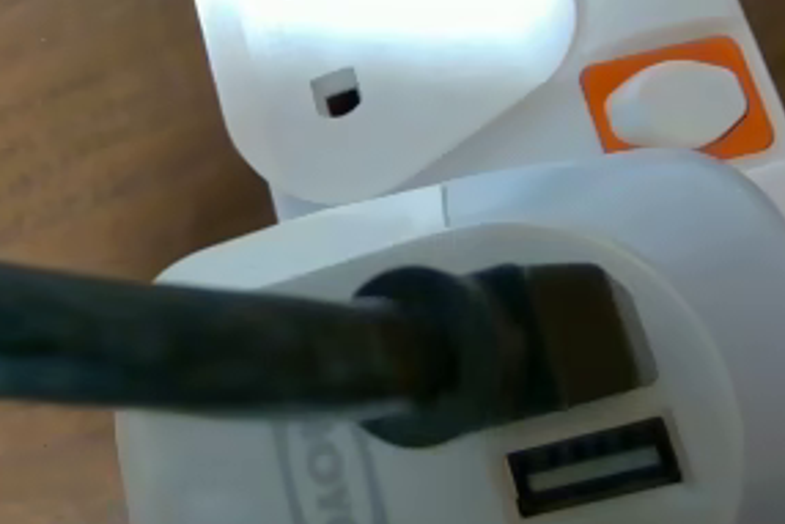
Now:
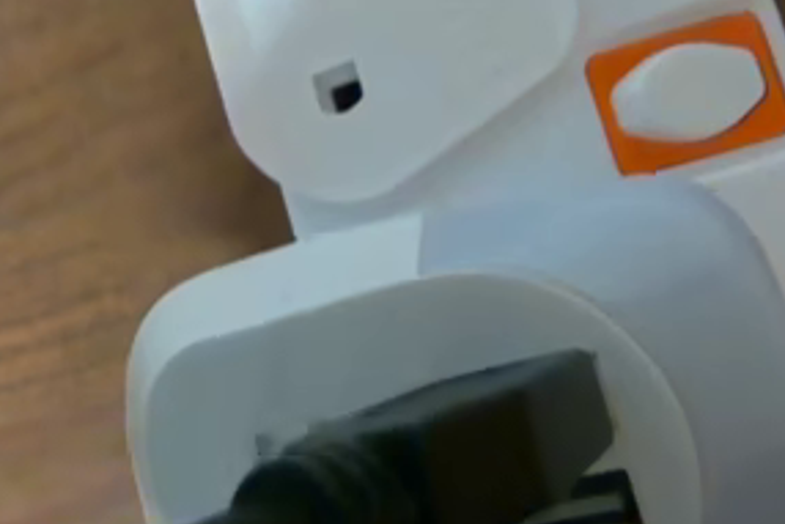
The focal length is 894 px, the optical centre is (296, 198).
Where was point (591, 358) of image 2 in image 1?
[631, 296]
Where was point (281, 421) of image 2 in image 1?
hidden
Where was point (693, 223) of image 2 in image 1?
[712, 185]
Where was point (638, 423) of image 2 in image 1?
[674, 368]
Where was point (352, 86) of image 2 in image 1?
[349, 93]
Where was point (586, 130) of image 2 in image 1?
[581, 136]
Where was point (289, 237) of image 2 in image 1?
hidden
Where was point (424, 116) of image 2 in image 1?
[422, 120]
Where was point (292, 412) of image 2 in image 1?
hidden
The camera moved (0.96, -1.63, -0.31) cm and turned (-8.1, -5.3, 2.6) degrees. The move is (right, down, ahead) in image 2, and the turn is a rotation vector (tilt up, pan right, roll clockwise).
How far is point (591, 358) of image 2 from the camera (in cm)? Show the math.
Same point in image 1: (631, 296)
Lens distortion: small
Corrected for the turn = (631, 296) rotated by (8.1, 5.3, -2.6) degrees = (729, 153)
Disparity in y = 153 − 358 = -205 px
Pixels from centre = 153 − 198 = -45 px
Depth = (focal length × move down − pixels from centre × move ahead) / disparity = (894 × (-1.63) − (-45) × (-0.31)) / (-205) = (-1457.22 − 13.95) / (-205) = -1471.17 / (-205) = 7.2 cm
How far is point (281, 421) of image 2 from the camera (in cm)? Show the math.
Same point in image 1: hidden, so can't triangulate
Estimated depth ≈ 8.5 cm
